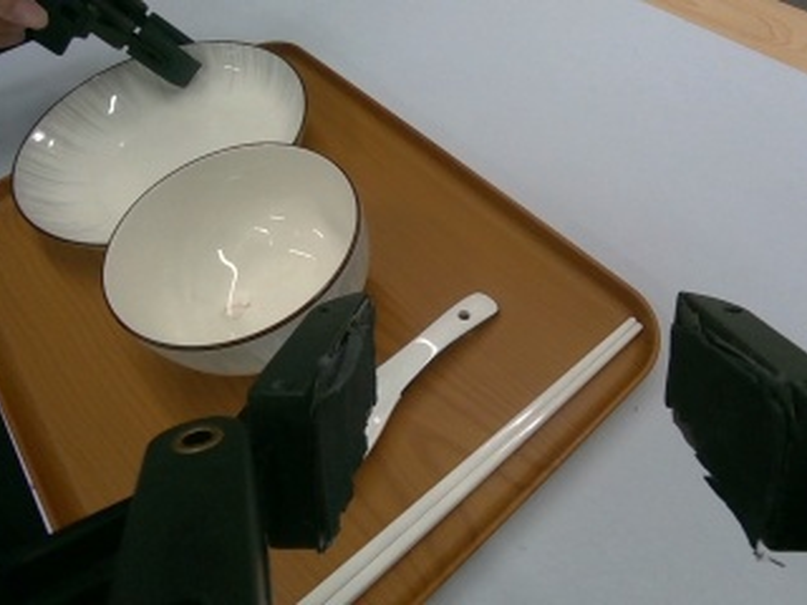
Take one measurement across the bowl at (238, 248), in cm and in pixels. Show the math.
True span ≈ 11.0 cm
Edges: (136, 334), (339, 172)
Span in pixels = √((339 − 136)² + (334 − 172)²) = 260 px
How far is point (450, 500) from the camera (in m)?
0.232
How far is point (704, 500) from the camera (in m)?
0.224
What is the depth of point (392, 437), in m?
0.251
